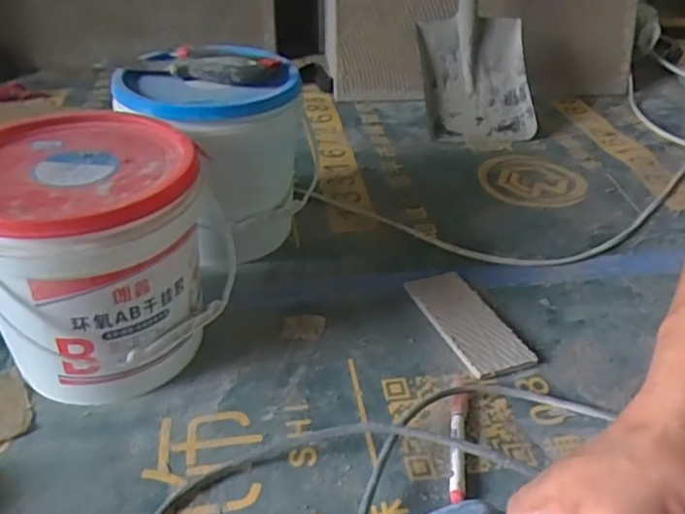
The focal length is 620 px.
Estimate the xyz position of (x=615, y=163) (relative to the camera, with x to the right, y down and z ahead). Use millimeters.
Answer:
(439, -151, 998)

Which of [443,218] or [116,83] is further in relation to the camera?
[443,218]

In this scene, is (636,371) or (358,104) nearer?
(636,371)

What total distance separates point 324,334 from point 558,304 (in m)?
0.274

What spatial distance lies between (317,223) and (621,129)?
0.660 metres

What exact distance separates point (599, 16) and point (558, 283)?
2.287ft

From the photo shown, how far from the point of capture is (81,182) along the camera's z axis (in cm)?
50.1

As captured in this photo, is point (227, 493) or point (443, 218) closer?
point (227, 493)

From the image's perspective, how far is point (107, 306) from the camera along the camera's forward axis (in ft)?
1.644

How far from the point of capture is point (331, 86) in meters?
1.209

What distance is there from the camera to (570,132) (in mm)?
1124

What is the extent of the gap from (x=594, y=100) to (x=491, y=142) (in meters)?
0.337

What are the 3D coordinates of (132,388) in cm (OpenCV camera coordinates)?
(-19.5, 12.2, 57.7)

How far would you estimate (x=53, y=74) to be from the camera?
1162 mm

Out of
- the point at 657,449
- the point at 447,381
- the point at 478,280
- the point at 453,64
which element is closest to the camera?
the point at 657,449

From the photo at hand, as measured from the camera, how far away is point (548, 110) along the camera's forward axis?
1207 millimetres

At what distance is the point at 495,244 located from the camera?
31.45 inches

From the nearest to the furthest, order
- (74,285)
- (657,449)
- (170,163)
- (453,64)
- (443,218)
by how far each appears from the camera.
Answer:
(657,449)
(74,285)
(170,163)
(443,218)
(453,64)

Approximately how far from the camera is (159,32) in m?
1.151

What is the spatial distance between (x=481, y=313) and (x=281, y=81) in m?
0.334

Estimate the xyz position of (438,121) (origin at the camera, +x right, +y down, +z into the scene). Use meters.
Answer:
(0.166, -0.235, 1.080)

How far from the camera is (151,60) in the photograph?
691 mm

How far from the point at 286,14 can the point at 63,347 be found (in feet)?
3.005
